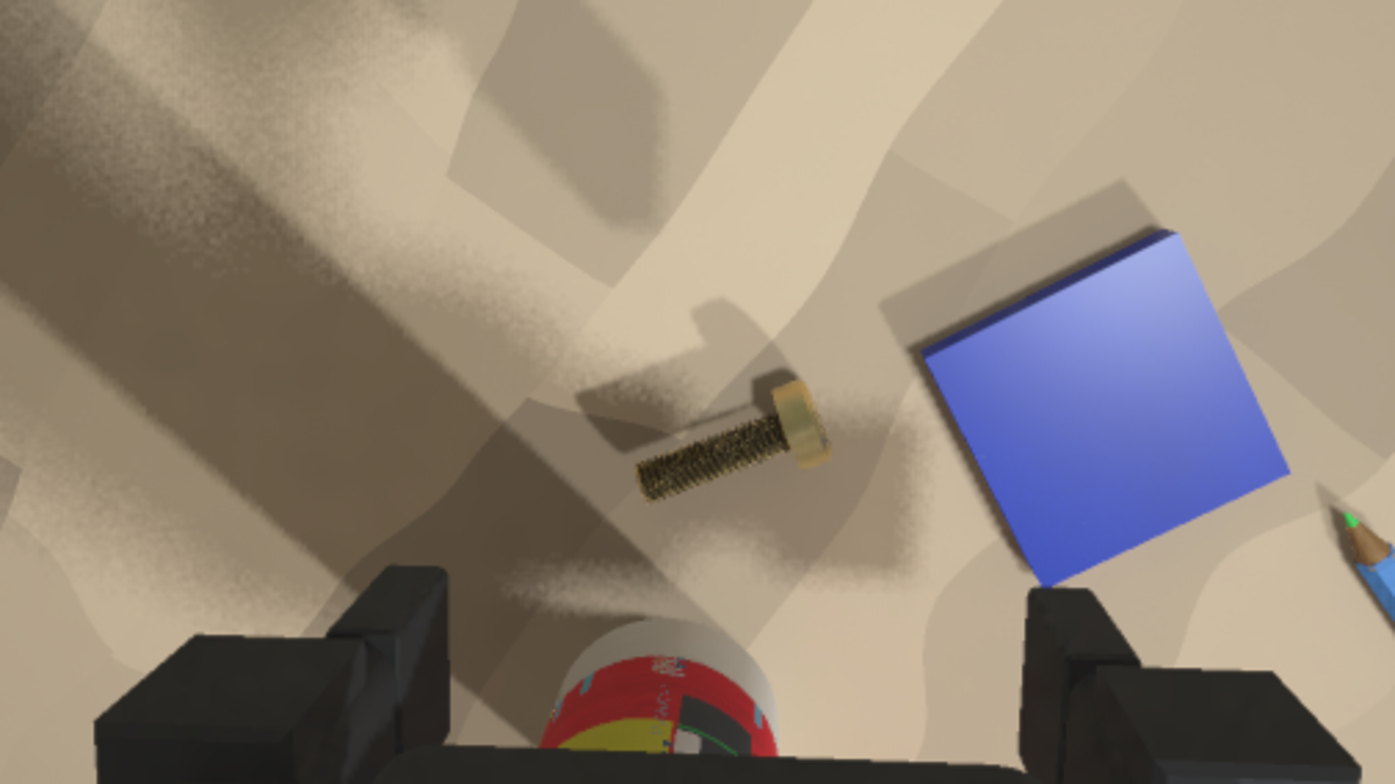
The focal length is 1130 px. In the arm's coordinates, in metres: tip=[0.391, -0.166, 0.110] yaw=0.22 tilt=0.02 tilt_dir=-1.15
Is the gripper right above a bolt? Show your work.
Bolt: pixel (741, 445)
Going straight down, the gripper lands at: (744, 518)
Offset right in the picture ≈ 0.000 m
Offset up in the picture ≈ 0.016 m
Picture right, in the arm's axes = (cos(yaw), sin(yaw)) = (cos(0.22), sin(0.22)) = (0.976, 0.218)
Picture up, in the arm's axes = (-sin(yaw), cos(yaw)) = (-0.218, 0.976)
Move = offset right · picture right + offset up · picture up = 0.000 · (0.976, 0.218) + 0.016 · (-0.218, 0.976) = (-0.003, 0.016) m
Target = tip + move = (0.391, -0.166) + (-0.003, 0.016) = (0.388, -0.150) m
Length of the move = √((-0.003)² + 0.016²) = 0.016 m
Lined up (within 0.02 m)? 0.016 < 0.02, so yes
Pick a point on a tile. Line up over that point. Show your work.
Tile: pixel (1106, 409)
Going straight down, the gripper lands at: (744, 518)
Offset right in the picture ≈ 0.063 m
Offset up in the picture ≈ 0.024 m
Picture right, in the arm's axes = (cos(yaw), sin(yaw)) = (cos(0.22), sin(0.22)) = (0.976, 0.218)
Picture up, in the arm's axes = (-sin(yaw), cos(yaw)) = (-0.218, 0.976)
Move = offset right · picture right + offset up · picture up = 0.063 · (0.976, 0.218) + 0.024 · (-0.218, 0.976) = (0.056, 0.037) m
Target = tip + move = (0.391, -0.166) + (0.056, 0.037) = (0.447, -0.129) m
Length of the move = √(0.056² + 0.037²) = 0.067 m
Lined up already (within 0.02 m)? 0.067 ≥ 0.02, so no
